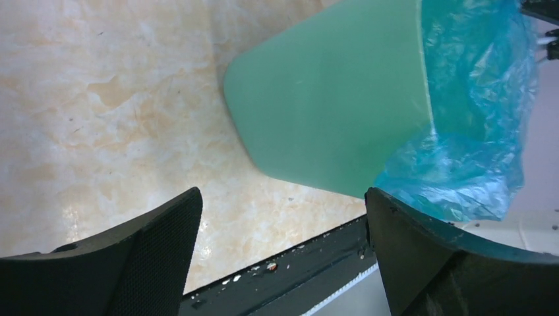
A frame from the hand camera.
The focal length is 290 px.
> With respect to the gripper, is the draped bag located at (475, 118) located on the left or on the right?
Right.
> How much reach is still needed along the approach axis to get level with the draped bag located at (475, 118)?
111 millimetres.
